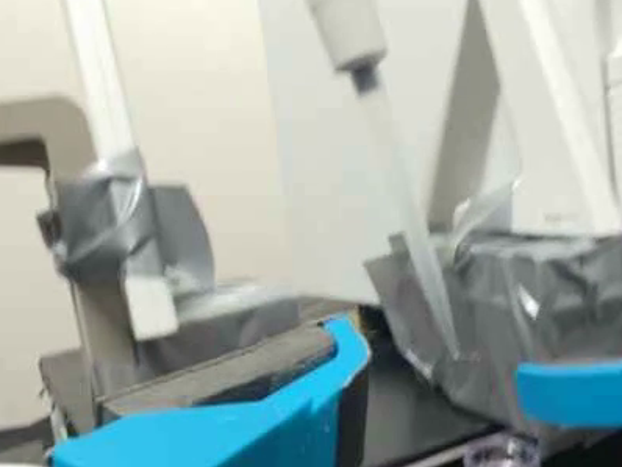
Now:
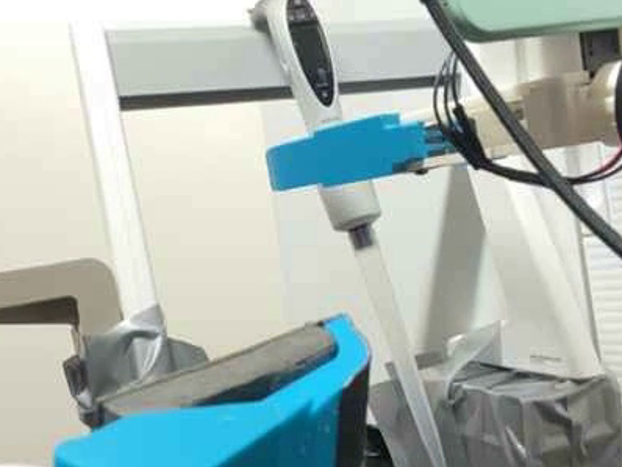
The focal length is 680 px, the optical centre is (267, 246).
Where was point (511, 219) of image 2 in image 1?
[532, 69]
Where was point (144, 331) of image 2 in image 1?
[122, 177]
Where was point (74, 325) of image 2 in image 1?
[44, 169]
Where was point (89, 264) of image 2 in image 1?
[58, 101]
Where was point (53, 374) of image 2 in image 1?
[47, 265]
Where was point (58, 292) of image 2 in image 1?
[23, 132]
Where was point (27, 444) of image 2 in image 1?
[24, 334]
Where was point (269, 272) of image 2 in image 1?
[267, 161]
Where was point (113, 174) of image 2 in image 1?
[82, 1]
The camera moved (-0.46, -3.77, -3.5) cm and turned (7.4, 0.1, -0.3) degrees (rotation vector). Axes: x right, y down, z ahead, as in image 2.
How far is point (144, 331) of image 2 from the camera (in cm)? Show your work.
In image 1: (122, 177)
Lens distortion: small
Without the rotation = (122, 177) rotated by (-7.4, -0.1, 0.3) degrees = (122, 264)
Shift in y = 264 - 331 = -67 px
Pixels from centre = 264 - 246 = 18 px
Depth = (focal length * move down - pixels from centre * move ahead) / shift = (680 * (-3.77) - 18 * (-3.5)) / (-67) = (-2563.6 - (-63)) / (-67) = -2500.6 / (-67) = 37.3 cm
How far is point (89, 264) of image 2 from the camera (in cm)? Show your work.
In image 1: (58, 101)
Lens distortion: small
Without the rotation = (58, 101) rotated by (-7.4, -0.1, 0.3) degrees = (61, 190)
Shift in y = 190 - 264 = -74 px
Pixels from centre = 190 - 246 = -56 px
Depth = (focal length * move down - pixels from centre * move ahead) / shift = (680 * (-3.77) - (-56) * (-3.5)) / (-74) = (-2563.6 - 196) / (-74) = -2759.6 / (-74) = 37.3 cm
